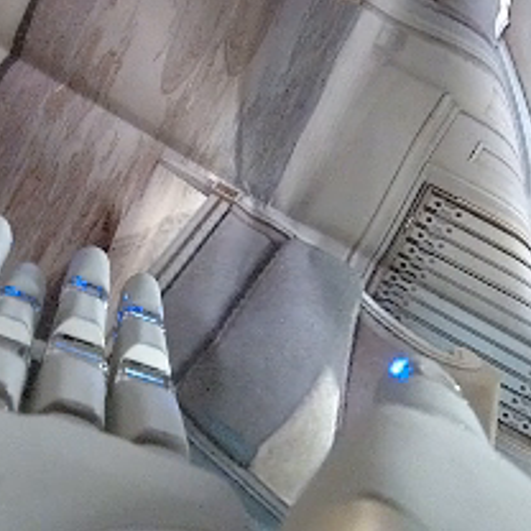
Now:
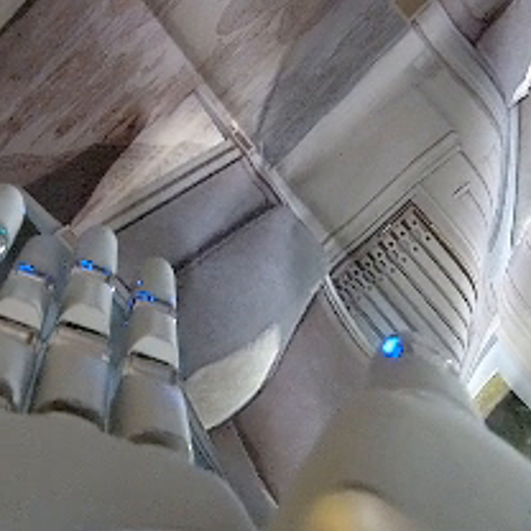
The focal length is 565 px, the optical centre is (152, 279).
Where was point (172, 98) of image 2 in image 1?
[139, 177]
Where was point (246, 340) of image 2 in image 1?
[301, 396]
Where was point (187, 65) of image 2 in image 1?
[144, 137]
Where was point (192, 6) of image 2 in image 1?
[129, 77]
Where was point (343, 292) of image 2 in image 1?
[386, 303]
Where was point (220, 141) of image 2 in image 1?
[204, 200]
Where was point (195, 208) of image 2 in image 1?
[200, 280]
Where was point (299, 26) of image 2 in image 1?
[246, 52]
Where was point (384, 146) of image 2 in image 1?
[376, 138]
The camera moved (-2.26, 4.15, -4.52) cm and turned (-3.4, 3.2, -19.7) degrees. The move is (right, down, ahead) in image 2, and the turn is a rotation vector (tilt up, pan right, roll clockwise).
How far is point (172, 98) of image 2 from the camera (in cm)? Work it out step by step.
Match in image 1: (139, 177)
Lens distortion: small, but non-square pixels can throw off triangulation
Depth by eye ≈ 49.8 cm
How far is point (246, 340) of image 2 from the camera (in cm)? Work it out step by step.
Match in image 1: (301, 396)
Lens distortion: small, but non-square pixels can throw off triangulation
Depth by eye ≈ 52.3 cm
